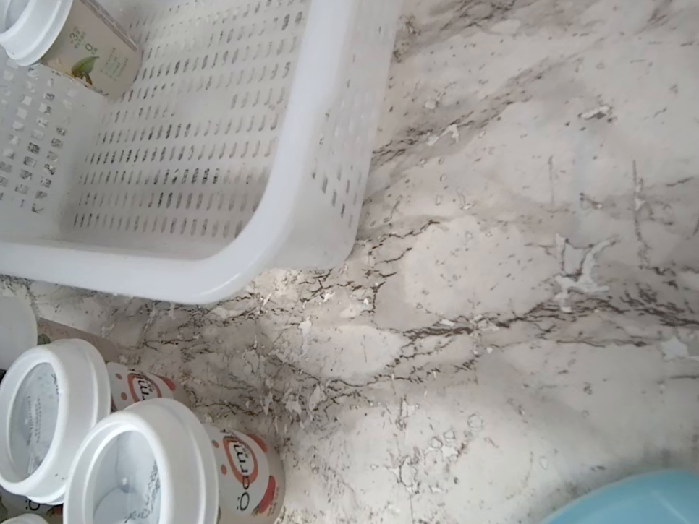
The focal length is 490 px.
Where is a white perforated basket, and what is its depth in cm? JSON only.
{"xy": [190, 185], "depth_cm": 32.1}
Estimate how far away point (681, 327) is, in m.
0.17
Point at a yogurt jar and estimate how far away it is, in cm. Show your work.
Position in the image: (51, 26)
Edges: (24, 65), (99, 4)
Size in the image = sqrt((99 - 24)**2 + (65 - 4)**2) = 97 px
Actual size ~ 6.4 cm
Depth = focal length * actual size / size in the image = 490 * 6.4 / 97 = 32.3 cm
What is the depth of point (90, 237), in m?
0.37
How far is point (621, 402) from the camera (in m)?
0.18
